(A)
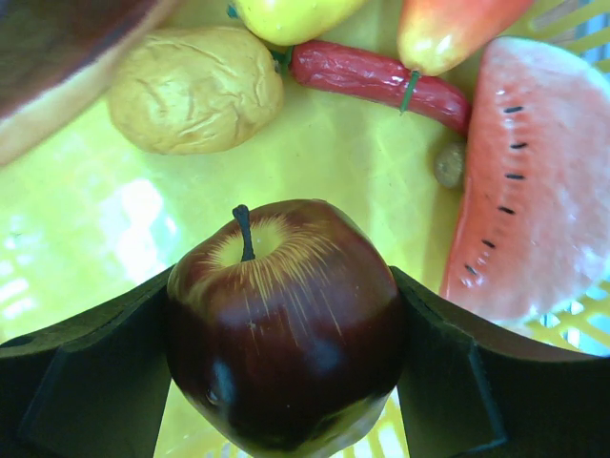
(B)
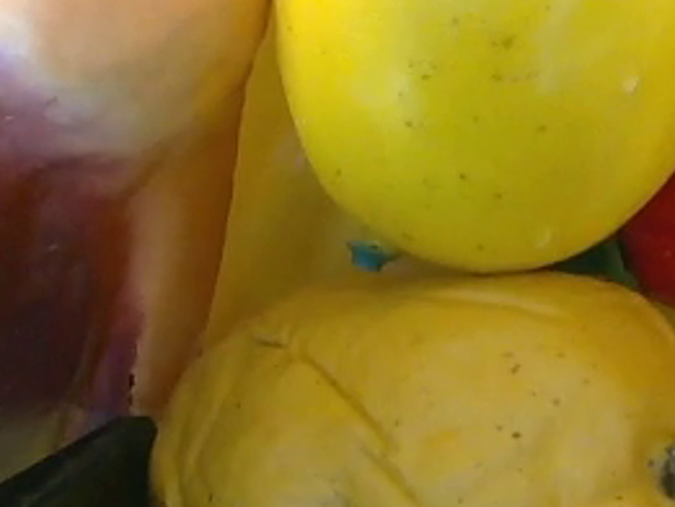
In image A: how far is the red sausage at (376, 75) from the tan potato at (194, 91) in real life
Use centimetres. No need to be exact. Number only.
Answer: 9
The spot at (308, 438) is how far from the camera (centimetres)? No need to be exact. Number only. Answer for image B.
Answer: 10
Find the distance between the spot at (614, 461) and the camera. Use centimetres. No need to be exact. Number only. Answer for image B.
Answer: 10
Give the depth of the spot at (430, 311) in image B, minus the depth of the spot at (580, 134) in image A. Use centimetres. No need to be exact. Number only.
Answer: -7
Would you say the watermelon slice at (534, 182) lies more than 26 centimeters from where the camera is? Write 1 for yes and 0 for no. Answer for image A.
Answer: 0
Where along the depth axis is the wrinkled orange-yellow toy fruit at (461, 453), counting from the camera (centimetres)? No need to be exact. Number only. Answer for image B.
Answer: 10
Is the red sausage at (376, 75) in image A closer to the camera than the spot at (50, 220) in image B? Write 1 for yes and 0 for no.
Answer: 0
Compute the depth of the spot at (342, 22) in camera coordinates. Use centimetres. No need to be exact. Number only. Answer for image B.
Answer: 10
